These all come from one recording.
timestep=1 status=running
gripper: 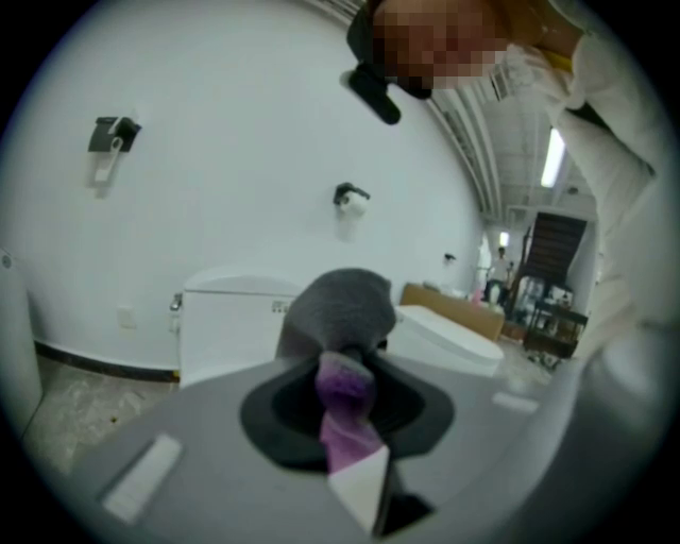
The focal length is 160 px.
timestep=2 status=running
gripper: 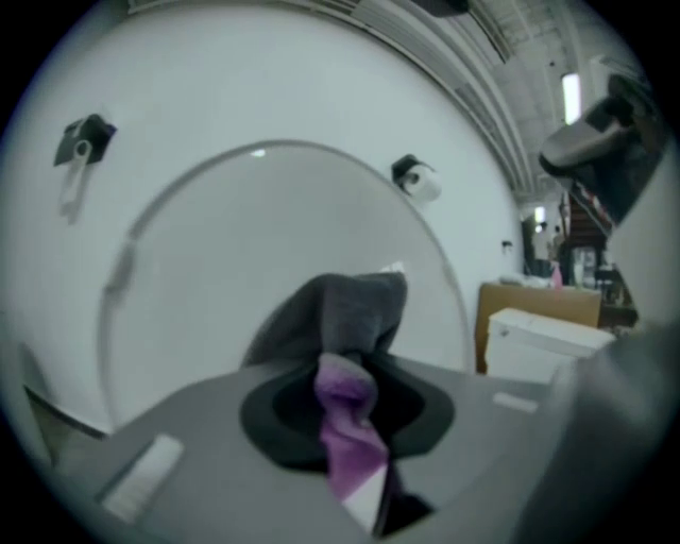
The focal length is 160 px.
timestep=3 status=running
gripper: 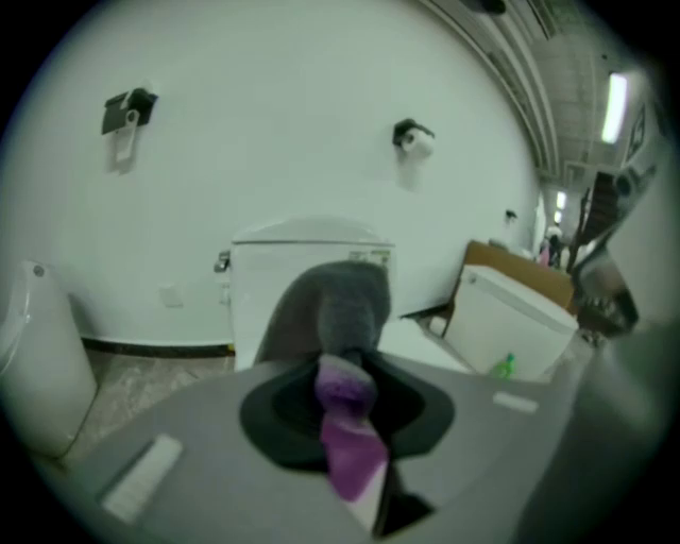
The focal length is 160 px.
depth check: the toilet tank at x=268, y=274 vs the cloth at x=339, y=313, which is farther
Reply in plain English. My answer is the toilet tank.
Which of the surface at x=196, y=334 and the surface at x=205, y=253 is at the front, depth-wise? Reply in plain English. That's the surface at x=205, y=253.
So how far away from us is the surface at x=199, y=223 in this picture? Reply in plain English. The camera is 0.413 m from the surface at x=199, y=223.
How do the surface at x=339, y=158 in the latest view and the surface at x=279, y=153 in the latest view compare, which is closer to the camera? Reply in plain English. That would be the surface at x=279, y=153 in the latest view.
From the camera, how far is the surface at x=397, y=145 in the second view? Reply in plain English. It's 0.533 m away.
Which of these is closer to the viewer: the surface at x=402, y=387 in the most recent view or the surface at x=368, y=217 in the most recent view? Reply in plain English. The closer one is the surface at x=402, y=387 in the most recent view.
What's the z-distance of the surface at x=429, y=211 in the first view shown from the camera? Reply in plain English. Its depth is about 1.386 m.
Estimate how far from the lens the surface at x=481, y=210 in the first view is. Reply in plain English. Its depth is about 2.842 m.
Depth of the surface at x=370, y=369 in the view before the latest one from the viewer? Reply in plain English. Close to 0.087 m.
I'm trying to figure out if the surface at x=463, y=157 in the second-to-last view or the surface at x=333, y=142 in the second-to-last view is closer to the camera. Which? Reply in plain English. The surface at x=333, y=142 in the second-to-last view is nearer.
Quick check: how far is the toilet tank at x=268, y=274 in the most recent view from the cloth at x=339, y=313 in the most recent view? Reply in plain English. That's roughly 0.224 m.
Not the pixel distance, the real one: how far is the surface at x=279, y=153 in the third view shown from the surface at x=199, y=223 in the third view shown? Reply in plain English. Just about 0.352 m.
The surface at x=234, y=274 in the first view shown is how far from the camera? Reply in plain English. Its depth is about 0.367 m.
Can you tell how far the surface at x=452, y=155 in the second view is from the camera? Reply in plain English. It's about 0.764 m away.
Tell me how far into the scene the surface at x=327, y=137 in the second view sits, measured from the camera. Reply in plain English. Estimated at 0.399 m.
